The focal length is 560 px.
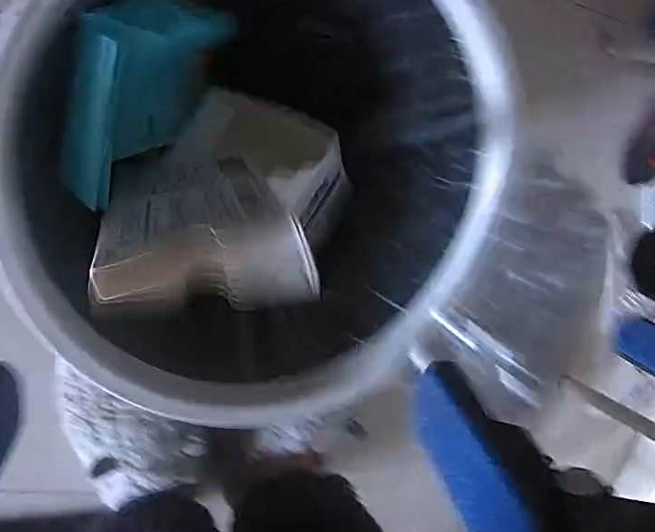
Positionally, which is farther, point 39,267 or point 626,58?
point 626,58

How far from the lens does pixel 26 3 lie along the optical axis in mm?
161

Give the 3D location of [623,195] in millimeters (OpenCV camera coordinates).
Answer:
(435, -89, 723)

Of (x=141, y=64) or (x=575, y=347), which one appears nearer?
(x=141, y=64)

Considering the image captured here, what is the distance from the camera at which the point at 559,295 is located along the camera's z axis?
72.7 centimetres

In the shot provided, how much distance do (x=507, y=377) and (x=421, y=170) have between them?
51.4 centimetres

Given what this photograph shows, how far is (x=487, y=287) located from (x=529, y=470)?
0.591 m

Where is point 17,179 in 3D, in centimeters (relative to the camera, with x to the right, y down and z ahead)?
(-12.0, -3.3, 19.1)

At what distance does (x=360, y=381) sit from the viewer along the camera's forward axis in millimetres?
277

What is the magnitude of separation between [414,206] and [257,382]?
0.428 ft

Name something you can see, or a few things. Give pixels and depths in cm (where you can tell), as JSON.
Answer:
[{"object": "teal box", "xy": [131, 91], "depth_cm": 22.9}, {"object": "white medicine box", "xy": [211, 232]}, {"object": "white round trash bin", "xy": [243, 396], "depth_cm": 26.2}]

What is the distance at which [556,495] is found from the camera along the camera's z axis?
0.085m

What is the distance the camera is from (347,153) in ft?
1.179

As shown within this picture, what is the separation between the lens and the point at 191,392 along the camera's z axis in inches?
9.83

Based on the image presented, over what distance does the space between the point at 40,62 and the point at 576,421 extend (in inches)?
36.91

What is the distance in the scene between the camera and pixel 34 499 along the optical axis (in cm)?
52.6

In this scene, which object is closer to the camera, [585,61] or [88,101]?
[88,101]

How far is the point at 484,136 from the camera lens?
0.270 metres
